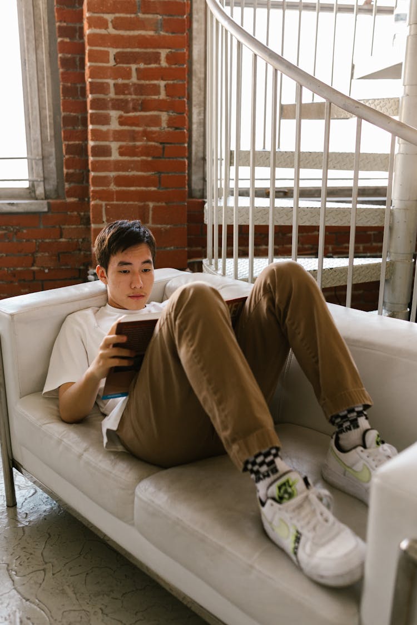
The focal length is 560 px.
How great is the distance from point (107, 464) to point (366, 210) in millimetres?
1873

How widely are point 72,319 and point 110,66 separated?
1553mm

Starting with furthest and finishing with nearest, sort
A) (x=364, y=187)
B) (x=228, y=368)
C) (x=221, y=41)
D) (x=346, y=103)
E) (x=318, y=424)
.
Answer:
(x=364, y=187)
(x=221, y=41)
(x=346, y=103)
(x=318, y=424)
(x=228, y=368)

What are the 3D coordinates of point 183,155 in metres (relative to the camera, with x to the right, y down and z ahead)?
(-0.13, -0.80, 2.86)

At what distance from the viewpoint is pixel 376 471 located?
846 mm

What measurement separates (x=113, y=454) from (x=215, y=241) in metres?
1.44

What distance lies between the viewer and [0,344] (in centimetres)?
168

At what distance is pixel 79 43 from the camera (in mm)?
3010

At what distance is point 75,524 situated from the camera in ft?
5.57

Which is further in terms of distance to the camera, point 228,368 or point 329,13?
point 329,13

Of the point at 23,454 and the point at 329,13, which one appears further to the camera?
the point at 329,13

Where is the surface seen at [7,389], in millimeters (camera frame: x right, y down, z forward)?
(-616, 235, 1708)

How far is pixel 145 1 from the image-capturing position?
261 centimetres

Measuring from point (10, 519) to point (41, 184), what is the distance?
2080 mm

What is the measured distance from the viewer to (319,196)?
3.44m

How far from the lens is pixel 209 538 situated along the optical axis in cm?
107

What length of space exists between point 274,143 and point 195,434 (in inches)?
48.7

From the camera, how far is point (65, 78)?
9.99 feet

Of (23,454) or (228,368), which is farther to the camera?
(23,454)

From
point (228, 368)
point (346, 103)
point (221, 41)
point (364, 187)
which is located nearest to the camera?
point (228, 368)

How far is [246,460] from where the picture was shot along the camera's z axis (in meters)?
1.05

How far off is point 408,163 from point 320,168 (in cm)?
44

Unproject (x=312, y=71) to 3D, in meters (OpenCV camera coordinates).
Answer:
(0.63, -1.46, 3.37)
